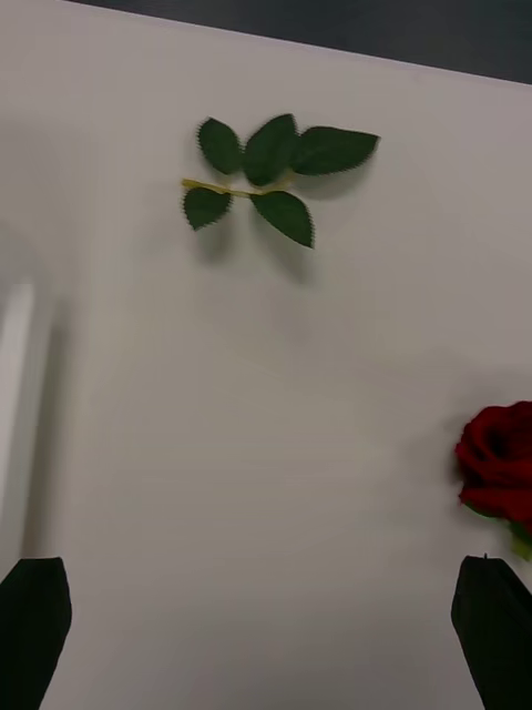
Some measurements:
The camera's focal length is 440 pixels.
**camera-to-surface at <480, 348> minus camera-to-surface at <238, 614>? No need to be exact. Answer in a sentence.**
The distance from the camera to the surface at <480, 348> minus the distance to the surface at <238, 614> comes out to 50 millimetres.

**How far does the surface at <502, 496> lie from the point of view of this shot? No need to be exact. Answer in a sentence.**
The surface at <502, 496> lies at roughly 252 millimetres from the camera.

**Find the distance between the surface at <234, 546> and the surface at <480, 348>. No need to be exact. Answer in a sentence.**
Taking depth into account, the surface at <234, 546> and the surface at <480, 348> are 205 millimetres apart.

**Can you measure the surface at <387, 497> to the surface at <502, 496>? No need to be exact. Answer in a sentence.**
The surface at <502, 496> lies at a distance from the surface at <387, 497> of about 65 millimetres.

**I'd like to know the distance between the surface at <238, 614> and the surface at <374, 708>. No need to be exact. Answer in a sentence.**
The real-world distance between the surface at <238, 614> and the surface at <374, 708> is approximately 97 millimetres.

